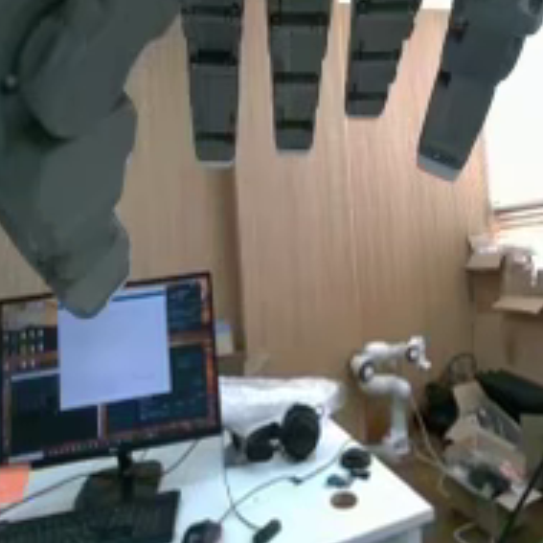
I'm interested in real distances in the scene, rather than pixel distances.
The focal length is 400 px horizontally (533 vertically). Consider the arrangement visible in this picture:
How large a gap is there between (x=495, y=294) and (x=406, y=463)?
1.19 metres

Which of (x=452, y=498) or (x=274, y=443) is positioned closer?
(x=274, y=443)

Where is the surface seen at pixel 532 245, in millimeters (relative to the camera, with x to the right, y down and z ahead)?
(1960, -147, 2913)

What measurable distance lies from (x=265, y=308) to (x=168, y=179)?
3.032ft

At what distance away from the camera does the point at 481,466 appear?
1926 millimetres

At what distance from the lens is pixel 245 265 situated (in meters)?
2.57

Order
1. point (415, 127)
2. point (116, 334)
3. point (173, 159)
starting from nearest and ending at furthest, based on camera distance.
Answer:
point (116, 334) → point (173, 159) → point (415, 127)

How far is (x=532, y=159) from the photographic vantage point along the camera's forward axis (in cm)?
293.0

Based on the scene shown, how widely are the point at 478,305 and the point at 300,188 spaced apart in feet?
5.30

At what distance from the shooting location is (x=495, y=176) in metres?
3.24

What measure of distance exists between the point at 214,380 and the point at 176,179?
1826 millimetres

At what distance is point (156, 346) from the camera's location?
1.02 m

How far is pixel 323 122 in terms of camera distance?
2.79m

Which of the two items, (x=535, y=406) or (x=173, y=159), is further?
(x=173, y=159)

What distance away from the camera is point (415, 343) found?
2705mm

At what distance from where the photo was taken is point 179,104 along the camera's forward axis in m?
2.67

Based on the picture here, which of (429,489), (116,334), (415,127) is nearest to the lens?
(116,334)

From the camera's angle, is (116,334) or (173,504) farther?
(116,334)

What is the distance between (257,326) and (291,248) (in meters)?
0.46

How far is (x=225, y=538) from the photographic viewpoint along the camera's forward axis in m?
0.79

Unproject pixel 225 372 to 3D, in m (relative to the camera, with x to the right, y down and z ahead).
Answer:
(-0.269, 0.443, 2.328)

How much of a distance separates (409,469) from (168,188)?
211.5 centimetres

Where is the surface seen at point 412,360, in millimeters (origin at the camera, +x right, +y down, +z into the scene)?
(963, 458, 2698)
